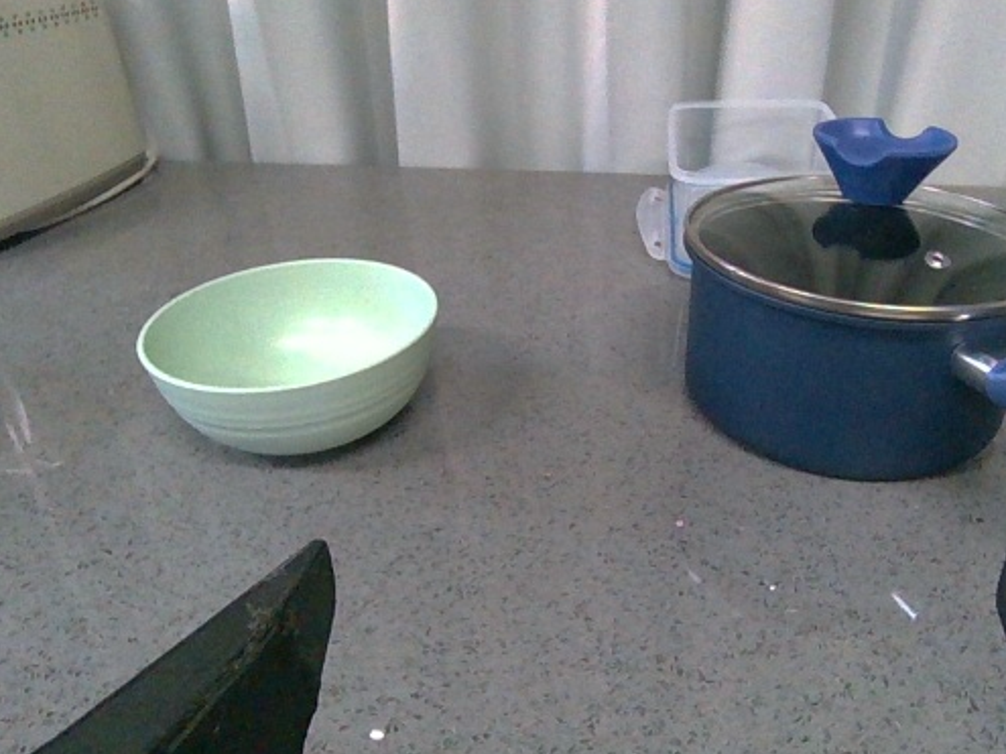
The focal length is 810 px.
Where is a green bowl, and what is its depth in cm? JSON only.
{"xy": [293, 352], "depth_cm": 44.2}
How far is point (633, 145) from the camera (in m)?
0.766
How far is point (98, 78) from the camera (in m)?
0.704
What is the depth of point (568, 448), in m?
0.393
